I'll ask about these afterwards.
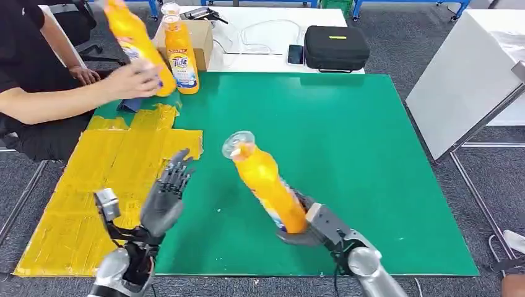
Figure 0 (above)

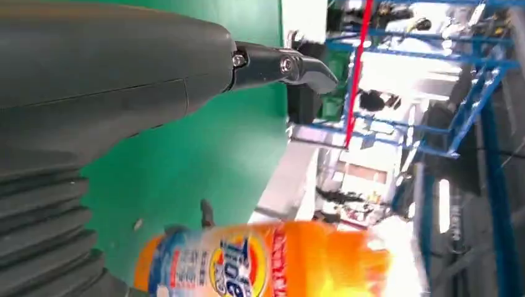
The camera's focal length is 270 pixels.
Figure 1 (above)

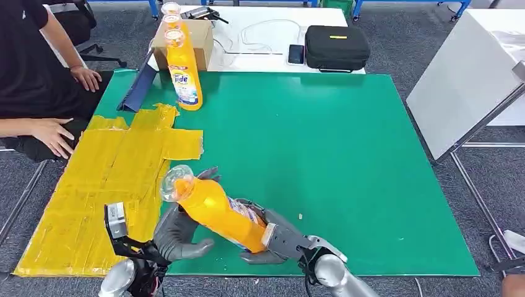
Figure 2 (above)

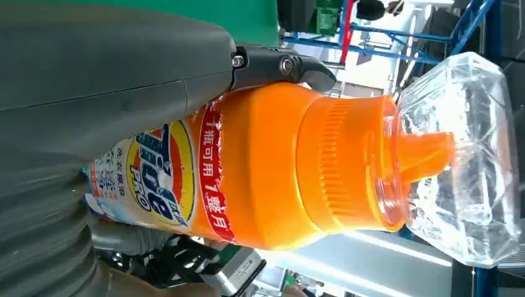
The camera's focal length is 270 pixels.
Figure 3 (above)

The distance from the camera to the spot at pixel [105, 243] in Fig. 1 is 373 mm.
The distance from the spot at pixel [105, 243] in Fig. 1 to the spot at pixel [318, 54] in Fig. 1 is 806 mm.
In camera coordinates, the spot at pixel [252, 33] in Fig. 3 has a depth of 737 mm.
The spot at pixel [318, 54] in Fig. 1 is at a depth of 900 mm.
